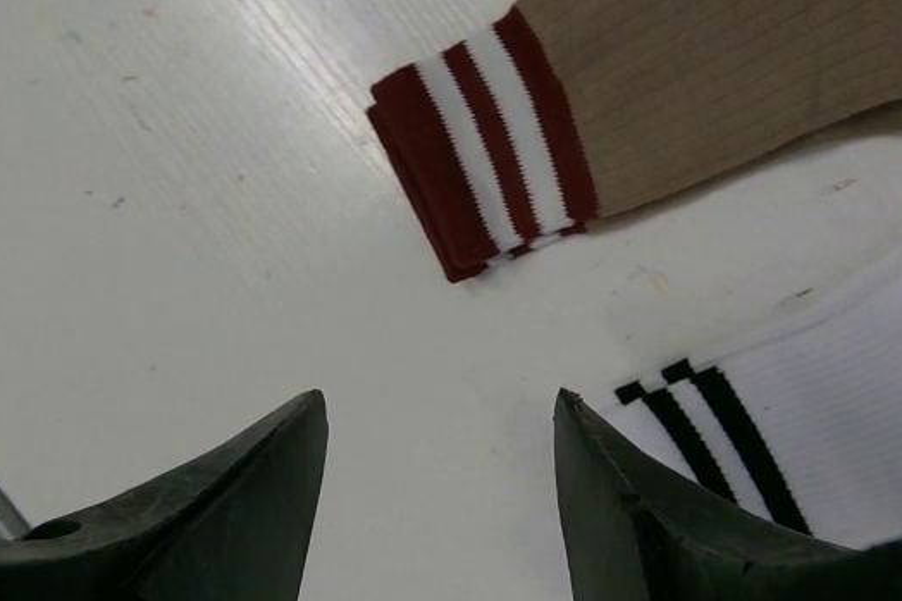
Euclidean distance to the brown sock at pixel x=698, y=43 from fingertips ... 5.5 inches
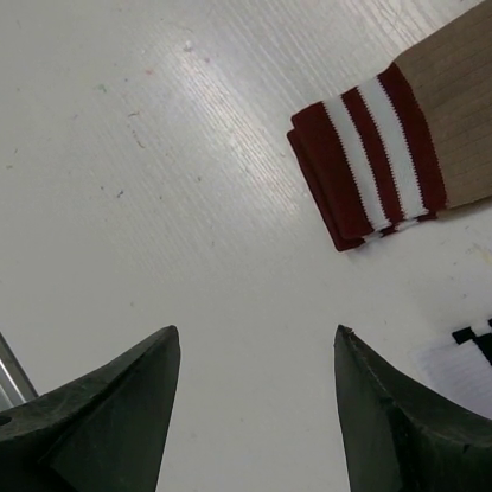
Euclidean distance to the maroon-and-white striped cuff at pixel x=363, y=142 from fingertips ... 5.0 inches
